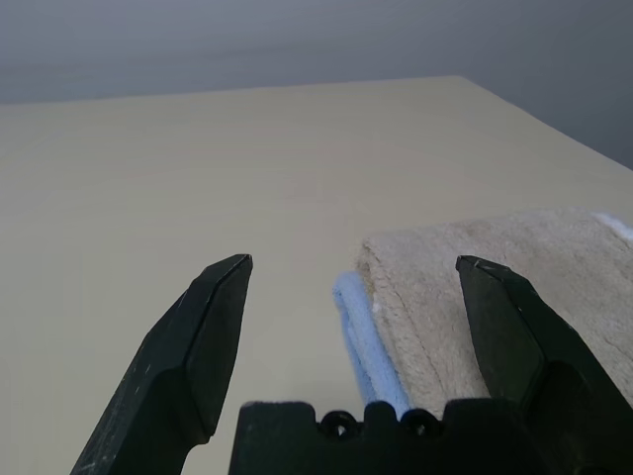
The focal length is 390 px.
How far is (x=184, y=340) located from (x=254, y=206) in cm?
34.2

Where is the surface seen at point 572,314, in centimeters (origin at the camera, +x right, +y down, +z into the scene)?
(10.1, 3.0, 15.1)

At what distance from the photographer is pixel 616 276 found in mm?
166

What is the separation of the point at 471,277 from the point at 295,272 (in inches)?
7.99

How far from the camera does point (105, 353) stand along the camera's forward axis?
248mm

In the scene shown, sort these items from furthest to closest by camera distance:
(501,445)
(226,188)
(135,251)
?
(226,188)
(135,251)
(501,445)

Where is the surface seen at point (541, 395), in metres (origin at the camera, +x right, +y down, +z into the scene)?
(0.048, 0.033, 0.080)

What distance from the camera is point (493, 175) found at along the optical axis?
0.450m

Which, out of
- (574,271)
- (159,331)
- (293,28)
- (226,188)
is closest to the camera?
(159,331)

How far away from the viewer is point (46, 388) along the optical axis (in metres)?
0.226

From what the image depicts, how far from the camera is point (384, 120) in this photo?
25.99 inches

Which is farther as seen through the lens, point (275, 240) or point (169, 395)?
point (275, 240)

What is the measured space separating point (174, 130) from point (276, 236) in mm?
420

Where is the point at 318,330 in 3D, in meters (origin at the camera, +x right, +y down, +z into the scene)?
(0.004, 0.061, 0.256)

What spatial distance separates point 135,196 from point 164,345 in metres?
0.423

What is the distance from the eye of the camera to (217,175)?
0.497 meters

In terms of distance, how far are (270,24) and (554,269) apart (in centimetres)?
77.4

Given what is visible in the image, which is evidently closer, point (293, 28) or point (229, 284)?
point (229, 284)

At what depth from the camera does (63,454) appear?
191 mm

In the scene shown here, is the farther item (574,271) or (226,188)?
(226,188)

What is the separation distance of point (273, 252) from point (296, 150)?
10.29 inches

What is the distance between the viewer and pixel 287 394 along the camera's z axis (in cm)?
21.5

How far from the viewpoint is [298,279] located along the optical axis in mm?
303
